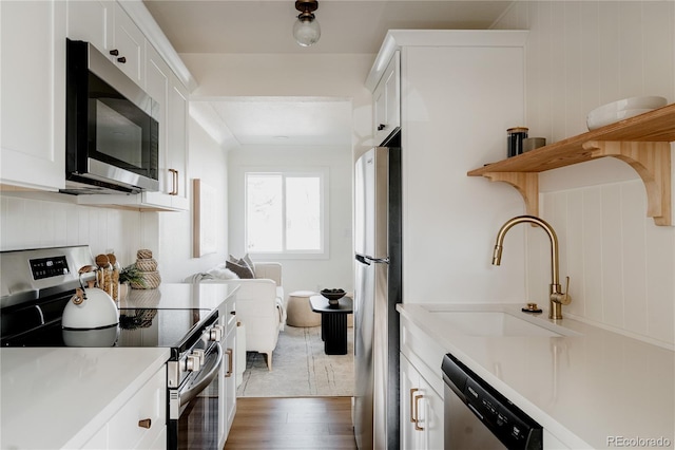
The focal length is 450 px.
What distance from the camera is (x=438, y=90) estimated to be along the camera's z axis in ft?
7.31

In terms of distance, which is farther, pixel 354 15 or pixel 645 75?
pixel 354 15

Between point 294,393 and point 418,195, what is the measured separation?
2016 mm

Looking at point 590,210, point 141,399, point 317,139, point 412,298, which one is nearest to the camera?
point 141,399

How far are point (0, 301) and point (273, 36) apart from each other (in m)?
2.03

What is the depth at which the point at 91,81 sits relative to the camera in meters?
1.45

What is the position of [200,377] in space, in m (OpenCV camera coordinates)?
(-0.51, 0.57, 1.68)

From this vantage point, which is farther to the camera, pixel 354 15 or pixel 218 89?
pixel 218 89

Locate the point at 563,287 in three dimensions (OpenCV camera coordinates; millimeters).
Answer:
(969, 269, 1919)

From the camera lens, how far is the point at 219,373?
2.25 metres

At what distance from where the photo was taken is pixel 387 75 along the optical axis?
2.52 m

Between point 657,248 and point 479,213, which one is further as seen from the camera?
point 479,213

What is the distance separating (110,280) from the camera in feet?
6.85

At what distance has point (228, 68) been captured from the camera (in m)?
3.05

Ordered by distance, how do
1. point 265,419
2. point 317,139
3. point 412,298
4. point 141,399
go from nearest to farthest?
point 141,399, point 412,298, point 265,419, point 317,139

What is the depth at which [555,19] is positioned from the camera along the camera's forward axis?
1977mm

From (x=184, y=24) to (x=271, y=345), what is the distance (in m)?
2.61

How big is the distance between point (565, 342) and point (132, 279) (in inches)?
88.0

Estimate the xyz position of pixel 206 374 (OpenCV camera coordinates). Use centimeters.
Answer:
(-52, 59, 176)

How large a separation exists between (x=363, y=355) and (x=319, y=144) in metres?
4.59

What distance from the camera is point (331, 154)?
6.80 metres

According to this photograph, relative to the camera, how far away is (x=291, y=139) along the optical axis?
6375 mm

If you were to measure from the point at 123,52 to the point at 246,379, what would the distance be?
8.96 ft
